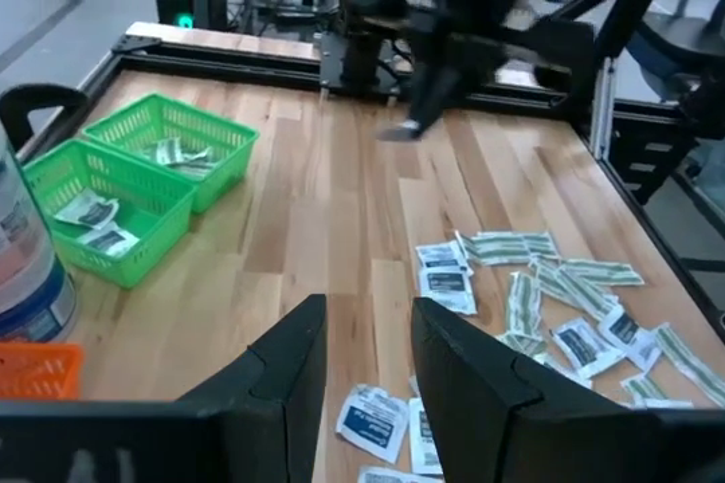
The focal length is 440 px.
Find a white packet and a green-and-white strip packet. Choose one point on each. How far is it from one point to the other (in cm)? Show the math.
White packet: pixel (372, 416), depth ≈ 34.2 cm
Green-and-white strip packet: pixel (602, 273), depth ≈ 48.8 cm
Difference in the image plane ≈ 29.0 cm
Depth difference = 48.8 − 34.2 = 14.6 cm
Straight-line distance = √(difference in the image plane² + depth difference²) = √(29.0² + 14.6²) = 32.5 cm
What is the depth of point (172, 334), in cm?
37.1
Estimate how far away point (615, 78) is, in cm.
66.8
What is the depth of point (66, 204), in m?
0.447
